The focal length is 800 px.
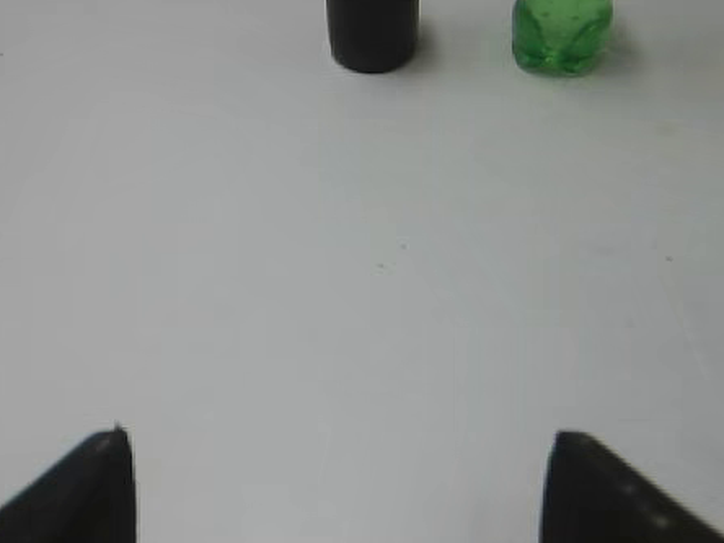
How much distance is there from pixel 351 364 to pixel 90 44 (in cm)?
33.8

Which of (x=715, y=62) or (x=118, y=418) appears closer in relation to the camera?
(x=118, y=418)

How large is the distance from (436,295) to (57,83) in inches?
12.33

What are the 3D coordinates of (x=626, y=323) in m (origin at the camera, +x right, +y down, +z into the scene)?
(0.130, 0.026, 0.403)

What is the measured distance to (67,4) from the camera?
610 mm

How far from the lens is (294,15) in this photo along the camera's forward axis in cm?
59.1

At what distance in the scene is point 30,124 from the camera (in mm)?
518

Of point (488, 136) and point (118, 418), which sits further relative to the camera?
point (488, 136)

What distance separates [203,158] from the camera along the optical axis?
0.492 meters

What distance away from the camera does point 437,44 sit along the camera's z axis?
56.0 cm

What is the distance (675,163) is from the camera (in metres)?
0.475

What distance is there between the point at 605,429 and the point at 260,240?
0.673ft

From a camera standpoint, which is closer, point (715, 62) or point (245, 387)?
point (245, 387)

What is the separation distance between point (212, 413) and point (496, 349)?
0.141 m

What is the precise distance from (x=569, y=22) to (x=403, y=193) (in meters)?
0.152

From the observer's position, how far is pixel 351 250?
0.440m

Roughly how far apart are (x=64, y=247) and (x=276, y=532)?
8.35 inches

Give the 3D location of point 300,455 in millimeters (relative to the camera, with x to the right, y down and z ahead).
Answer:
(-28, 84, 361)

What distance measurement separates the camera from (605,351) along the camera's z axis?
0.393 metres

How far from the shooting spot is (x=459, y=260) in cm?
43.4

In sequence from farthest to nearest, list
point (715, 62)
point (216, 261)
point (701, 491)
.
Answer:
point (715, 62)
point (216, 261)
point (701, 491)

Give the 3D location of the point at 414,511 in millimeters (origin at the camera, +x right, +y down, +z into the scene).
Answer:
(22, 102, 343)

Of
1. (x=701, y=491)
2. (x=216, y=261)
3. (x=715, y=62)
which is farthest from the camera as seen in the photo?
(x=715, y=62)
